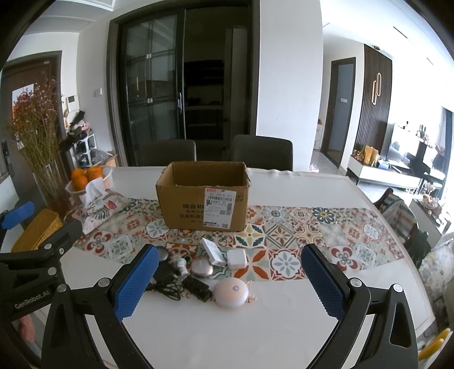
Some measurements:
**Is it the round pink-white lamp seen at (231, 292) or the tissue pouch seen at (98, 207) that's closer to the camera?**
The round pink-white lamp.

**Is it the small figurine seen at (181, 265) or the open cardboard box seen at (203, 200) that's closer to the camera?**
The small figurine.

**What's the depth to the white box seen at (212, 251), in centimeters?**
39.5 centimeters.

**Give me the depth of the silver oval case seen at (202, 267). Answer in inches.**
14.4 inches.

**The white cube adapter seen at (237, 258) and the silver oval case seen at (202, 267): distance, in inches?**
3.3 inches.

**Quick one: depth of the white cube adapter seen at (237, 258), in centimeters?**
39.1 centimeters.

